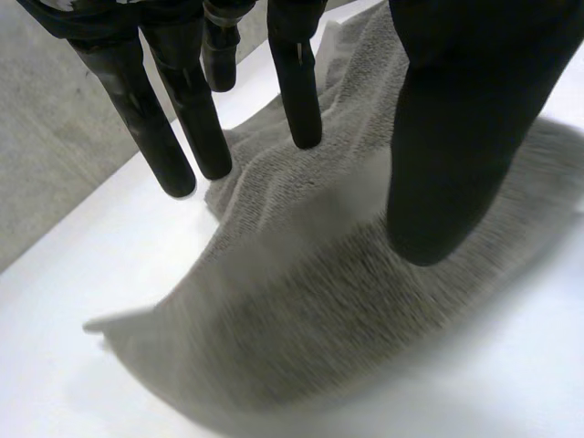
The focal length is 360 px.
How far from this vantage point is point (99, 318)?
0.356 m

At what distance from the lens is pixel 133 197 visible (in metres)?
0.566

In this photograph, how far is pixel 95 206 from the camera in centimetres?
62.6

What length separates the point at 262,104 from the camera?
587 millimetres

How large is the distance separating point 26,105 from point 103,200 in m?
0.206

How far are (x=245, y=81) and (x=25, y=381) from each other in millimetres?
632

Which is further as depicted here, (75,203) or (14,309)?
(75,203)

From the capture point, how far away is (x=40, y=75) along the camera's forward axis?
62.3 cm

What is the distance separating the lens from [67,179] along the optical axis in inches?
26.30

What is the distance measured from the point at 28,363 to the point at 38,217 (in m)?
0.373

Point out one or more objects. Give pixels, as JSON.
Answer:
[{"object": "towel", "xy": [347, 311]}]

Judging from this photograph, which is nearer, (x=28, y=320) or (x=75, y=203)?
(x=28, y=320)

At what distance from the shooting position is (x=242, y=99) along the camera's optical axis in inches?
26.53

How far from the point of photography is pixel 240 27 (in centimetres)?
91.8

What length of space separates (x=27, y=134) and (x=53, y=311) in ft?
1.228

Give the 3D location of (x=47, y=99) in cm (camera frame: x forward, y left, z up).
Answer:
(63.4, 43.8, 22.0)

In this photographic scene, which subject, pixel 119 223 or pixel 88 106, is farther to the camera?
pixel 88 106

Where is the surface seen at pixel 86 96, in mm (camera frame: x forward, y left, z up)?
(678, 394, 240)
